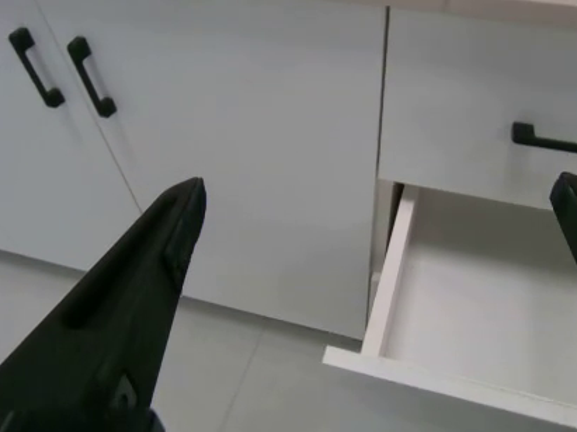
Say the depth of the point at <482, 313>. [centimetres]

59.4 cm.

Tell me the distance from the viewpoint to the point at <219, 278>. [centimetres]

84.3 cm.

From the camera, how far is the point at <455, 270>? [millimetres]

639 mm.

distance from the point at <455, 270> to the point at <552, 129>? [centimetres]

28.6 cm.

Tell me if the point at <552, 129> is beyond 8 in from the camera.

Yep.

